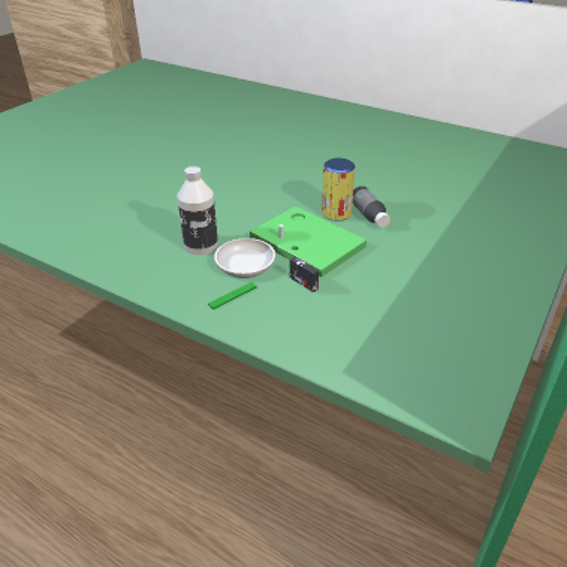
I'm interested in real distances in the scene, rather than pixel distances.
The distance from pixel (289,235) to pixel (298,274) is 13.8 centimetres.
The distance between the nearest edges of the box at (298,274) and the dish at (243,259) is 4.0 centimetres.
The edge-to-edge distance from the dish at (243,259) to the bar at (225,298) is 1.1 centimetres.
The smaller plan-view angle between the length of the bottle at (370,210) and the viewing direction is 20 degrees.
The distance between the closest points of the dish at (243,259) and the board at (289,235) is 1.0 centimetres.
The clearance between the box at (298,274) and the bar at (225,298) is 6.7 centimetres.
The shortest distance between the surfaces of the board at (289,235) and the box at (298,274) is 3.0 centimetres.
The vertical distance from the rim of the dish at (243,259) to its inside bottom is 1.9 centimetres.
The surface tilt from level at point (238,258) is 2 degrees.
